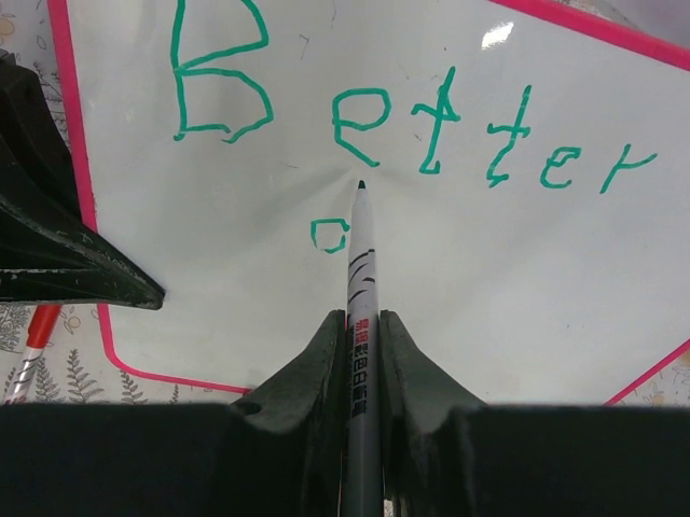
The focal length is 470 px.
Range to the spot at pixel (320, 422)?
70 mm
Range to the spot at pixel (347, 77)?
171 mm
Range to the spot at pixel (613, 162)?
192 mm
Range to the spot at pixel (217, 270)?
244 mm
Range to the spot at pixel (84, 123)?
186 mm
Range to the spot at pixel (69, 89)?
177 mm
